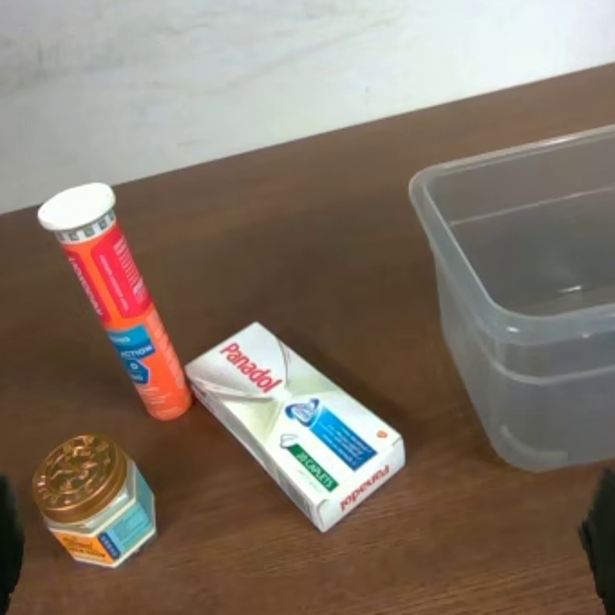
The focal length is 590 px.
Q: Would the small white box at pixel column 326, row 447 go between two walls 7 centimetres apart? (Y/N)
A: Y.
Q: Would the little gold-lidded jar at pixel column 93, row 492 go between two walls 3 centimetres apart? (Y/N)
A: N.
